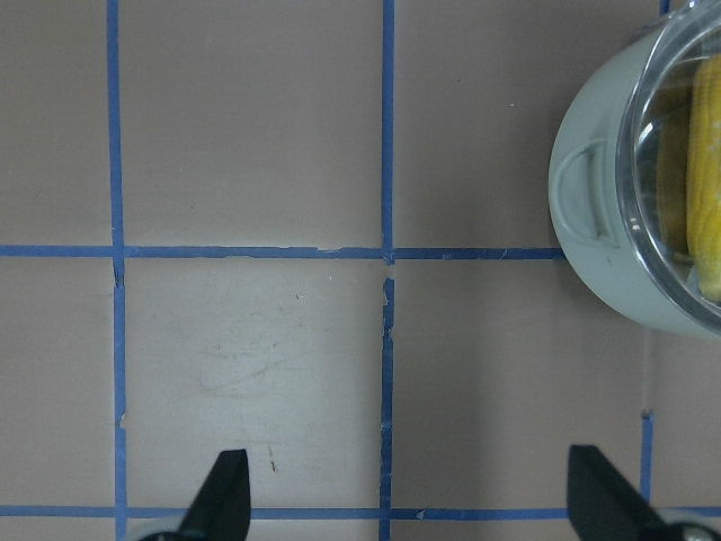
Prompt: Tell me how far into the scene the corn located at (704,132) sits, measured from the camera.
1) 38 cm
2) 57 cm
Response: 1) 38 cm

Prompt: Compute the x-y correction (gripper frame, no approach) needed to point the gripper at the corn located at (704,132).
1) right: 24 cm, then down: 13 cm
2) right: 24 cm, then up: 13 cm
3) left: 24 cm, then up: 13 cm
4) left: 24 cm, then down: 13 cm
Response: 2) right: 24 cm, then up: 13 cm

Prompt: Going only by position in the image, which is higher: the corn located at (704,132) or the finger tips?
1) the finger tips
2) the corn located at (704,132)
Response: 2) the corn located at (704,132)

